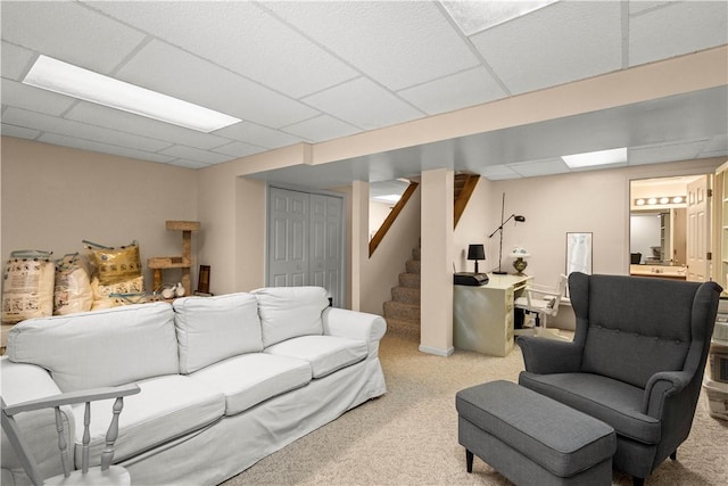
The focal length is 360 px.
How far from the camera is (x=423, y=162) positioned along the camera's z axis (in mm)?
3758

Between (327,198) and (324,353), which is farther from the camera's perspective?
(327,198)

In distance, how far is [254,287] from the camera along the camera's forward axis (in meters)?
4.80

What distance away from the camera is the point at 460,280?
4344 millimetres

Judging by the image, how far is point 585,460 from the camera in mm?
1508

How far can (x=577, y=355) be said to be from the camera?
2.40 meters

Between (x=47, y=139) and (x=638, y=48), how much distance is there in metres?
4.93

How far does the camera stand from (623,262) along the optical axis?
4.88m

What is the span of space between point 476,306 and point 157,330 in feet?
10.7

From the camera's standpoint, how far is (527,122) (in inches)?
101

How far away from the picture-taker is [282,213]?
517 cm

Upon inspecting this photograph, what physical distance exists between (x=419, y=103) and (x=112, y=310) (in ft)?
8.14

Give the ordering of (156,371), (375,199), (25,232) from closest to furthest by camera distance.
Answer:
(156,371) < (25,232) < (375,199)

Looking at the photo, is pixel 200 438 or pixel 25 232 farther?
pixel 25 232

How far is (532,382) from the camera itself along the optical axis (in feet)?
7.22

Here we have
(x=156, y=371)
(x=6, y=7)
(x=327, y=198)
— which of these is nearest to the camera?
(x=6, y=7)

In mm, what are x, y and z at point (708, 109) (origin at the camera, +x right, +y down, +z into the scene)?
(2211, -855, 2309)

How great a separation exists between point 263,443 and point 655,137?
365cm

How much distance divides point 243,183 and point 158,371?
2.93 meters

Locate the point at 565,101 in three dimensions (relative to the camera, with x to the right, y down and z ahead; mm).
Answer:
(1361, -951, 2422)

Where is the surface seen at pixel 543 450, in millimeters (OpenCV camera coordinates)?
(770, 890, 1544)

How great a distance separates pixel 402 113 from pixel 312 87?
84 cm

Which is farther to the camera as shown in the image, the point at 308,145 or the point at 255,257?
the point at 255,257
